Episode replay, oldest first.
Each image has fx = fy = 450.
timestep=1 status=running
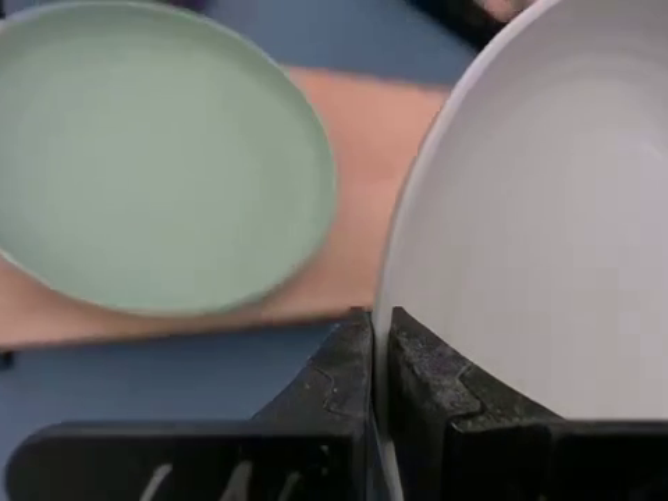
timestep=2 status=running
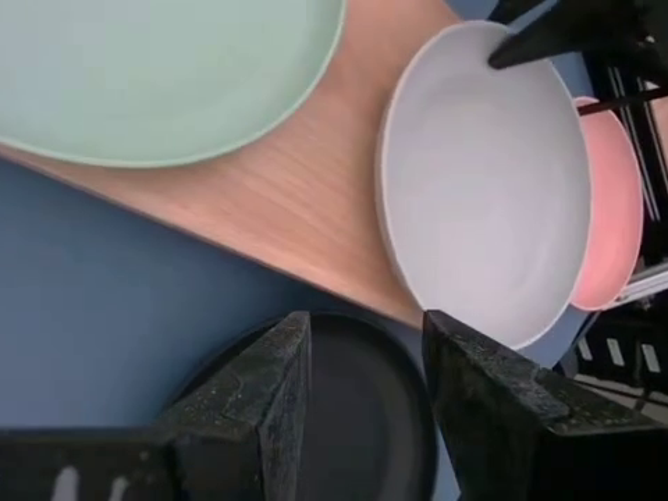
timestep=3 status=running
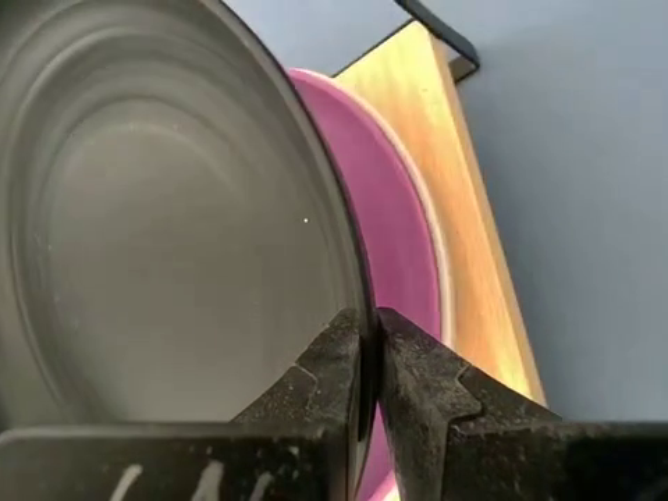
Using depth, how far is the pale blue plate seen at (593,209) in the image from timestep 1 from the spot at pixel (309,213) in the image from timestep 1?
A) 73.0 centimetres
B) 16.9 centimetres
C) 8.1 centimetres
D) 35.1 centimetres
B
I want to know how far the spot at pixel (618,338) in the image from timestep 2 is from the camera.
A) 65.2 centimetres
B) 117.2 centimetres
A
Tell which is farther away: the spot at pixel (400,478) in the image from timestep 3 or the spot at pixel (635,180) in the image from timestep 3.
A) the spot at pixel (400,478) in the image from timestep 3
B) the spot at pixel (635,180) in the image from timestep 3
B
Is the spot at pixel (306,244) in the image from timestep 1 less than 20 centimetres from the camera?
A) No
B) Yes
A
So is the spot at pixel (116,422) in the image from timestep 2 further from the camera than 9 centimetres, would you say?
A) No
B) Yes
B
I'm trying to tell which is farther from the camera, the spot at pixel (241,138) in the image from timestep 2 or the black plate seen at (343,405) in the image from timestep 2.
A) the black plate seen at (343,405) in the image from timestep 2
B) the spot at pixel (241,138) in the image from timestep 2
A
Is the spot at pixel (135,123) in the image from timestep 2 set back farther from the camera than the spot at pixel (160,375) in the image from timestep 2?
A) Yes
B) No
B
